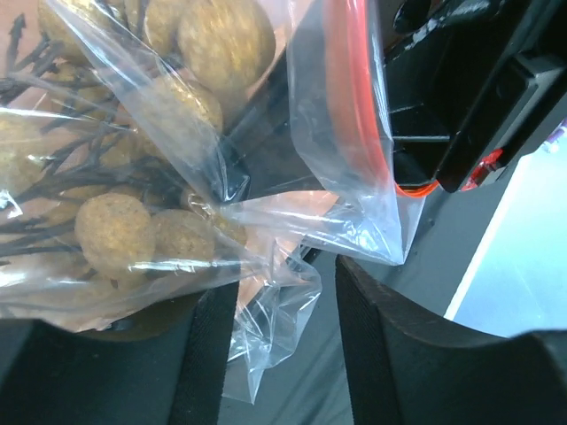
Question: depth of pixel (446, 66)
Give it in cm. Roughly is fine. Return JSON.
Answer: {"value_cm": 10}

Question: How far apart are pixel (470, 64) and pixel (510, 333) in real space, point to point? Give it in cm. Roughly is fine. Return JSON.
Answer: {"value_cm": 30}

Question: How far does pixel (209, 204) lie from the point of view of this shot? Give it in cm. Roughly is fine. Return JSON.
Answer: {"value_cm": 16}

Question: Tell me the distance from the camera to pixel (470, 64). Give it in cm. Roughly is fine. Return JSON.
Answer: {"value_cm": 9}

